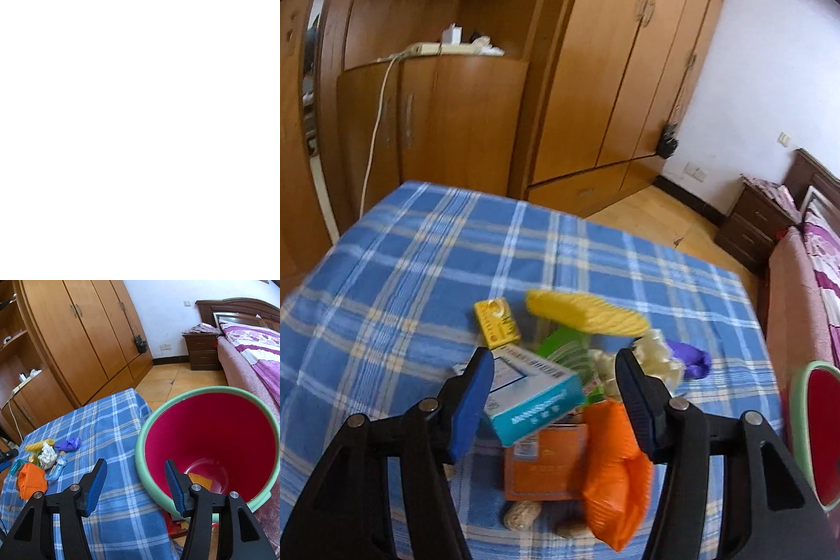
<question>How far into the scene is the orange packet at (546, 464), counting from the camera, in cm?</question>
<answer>11.1cm.</answer>
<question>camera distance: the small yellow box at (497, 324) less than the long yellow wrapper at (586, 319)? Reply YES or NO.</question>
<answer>NO.</answer>
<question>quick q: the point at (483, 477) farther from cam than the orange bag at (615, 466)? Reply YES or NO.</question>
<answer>YES.</answer>
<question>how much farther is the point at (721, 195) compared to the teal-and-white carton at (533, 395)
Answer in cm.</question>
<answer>164.1cm.</answer>
